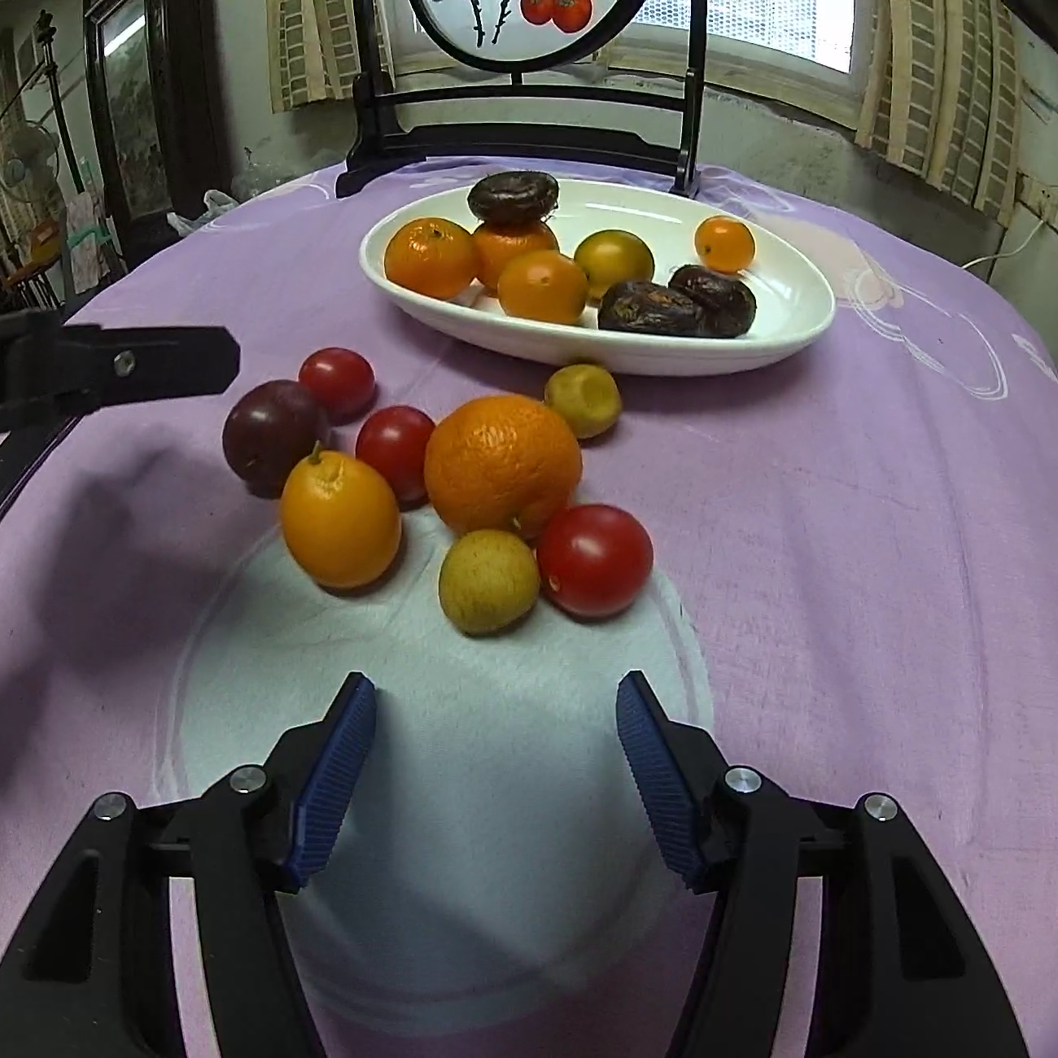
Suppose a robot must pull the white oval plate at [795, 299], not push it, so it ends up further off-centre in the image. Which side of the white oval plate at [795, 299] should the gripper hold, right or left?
right

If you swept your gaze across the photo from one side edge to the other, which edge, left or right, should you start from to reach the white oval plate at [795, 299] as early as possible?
right

